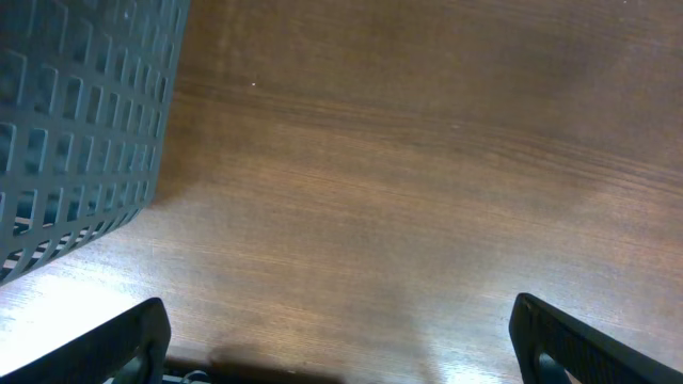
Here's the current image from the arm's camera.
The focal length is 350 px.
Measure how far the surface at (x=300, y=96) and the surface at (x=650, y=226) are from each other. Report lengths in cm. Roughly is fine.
47 cm.
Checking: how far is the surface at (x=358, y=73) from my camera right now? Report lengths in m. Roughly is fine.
0.42 m.
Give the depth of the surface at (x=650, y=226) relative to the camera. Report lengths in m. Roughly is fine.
0.44 m.
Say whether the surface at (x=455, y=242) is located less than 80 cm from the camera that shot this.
Yes.
